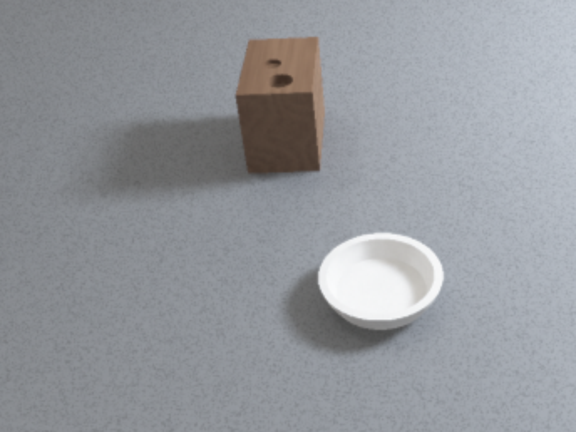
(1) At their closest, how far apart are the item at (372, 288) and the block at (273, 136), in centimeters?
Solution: about 9.4 centimetres
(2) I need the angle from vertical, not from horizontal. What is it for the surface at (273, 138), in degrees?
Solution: about 0°
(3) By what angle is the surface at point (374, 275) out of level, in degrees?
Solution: about 0°
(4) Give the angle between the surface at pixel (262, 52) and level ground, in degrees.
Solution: about 1°
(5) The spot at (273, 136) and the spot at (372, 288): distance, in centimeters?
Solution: about 14.4 centimetres
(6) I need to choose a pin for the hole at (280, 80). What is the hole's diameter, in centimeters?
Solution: about 1.8 centimetres
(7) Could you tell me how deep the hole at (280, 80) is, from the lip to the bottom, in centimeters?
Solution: about 0.7 centimetres
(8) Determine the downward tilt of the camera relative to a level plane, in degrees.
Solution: about 39°
